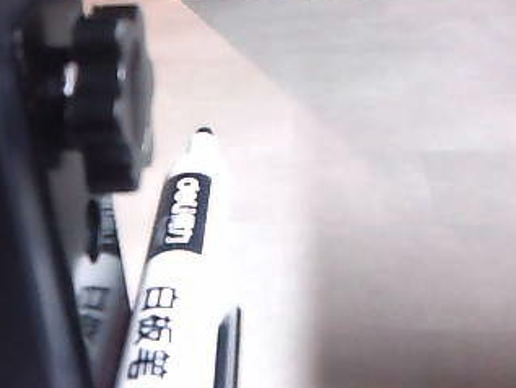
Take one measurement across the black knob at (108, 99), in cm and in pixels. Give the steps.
Real size ≈ 2.2 cm
Opposite edges: (108, 7), (108, 191)
Size in the image = 191 - 7 = 184 px
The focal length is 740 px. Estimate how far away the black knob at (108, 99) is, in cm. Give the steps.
Depth = focal length * real size / size in the image = 740 * 2.2 / 184 = 8.8 cm
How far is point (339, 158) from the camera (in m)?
1.665
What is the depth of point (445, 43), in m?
2.144
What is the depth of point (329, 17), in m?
2.378
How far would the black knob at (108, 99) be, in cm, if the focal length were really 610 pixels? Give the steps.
Depth = focal length * real size / size in the image = 610 * 2.2 / 184 = 7.3 cm
